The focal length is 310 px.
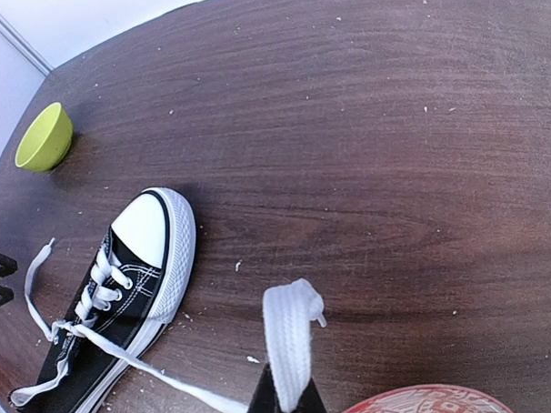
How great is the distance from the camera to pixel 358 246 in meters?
0.200

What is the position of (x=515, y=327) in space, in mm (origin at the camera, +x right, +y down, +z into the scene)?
(150, 76, 141)

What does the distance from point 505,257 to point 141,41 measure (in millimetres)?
597

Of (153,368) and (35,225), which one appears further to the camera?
(35,225)

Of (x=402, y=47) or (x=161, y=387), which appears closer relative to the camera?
(x=161, y=387)

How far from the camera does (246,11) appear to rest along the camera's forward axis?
0.386 meters

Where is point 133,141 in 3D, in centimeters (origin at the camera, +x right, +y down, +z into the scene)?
(-16.7, -7.6, 33.1)

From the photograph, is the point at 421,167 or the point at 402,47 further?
the point at 402,47

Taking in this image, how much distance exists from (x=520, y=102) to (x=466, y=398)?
0.241 meters

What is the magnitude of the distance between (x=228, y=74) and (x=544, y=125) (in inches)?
12.70

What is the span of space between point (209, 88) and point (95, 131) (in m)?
0.188

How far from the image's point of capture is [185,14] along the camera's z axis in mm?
455

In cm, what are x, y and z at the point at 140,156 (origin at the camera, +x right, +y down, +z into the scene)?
(-14.7, -5.4, 31.3)

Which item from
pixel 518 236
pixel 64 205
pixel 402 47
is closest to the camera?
pixel 518 236

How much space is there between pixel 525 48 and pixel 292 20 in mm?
278

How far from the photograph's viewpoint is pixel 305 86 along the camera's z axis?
27.8 centimetres

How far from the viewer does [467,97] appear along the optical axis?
21.8 centimetres

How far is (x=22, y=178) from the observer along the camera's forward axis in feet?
1.385

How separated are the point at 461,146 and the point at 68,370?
1.167ft

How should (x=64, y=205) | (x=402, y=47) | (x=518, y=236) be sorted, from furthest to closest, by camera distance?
(x=64, y=205) → (x=402, y=47) → (x=518, y=236)

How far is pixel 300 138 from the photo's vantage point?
0.252m

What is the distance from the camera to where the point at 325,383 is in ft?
0.552

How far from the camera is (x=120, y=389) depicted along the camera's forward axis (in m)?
0.206
